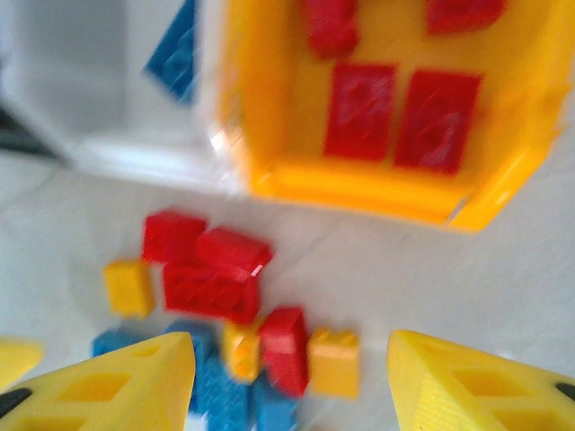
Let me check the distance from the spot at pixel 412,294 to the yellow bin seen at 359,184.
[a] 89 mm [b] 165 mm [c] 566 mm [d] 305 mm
a
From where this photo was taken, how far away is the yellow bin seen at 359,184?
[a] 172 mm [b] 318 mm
a
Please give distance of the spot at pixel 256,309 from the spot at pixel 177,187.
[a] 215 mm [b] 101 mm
b
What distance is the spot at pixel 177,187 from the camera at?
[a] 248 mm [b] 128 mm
a
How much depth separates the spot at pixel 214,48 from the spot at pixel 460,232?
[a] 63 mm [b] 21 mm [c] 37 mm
a
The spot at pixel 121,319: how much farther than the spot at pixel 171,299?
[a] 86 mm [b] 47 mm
b
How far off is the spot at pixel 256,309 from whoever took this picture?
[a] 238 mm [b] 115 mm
a
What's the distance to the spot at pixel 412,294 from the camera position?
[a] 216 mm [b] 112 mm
a
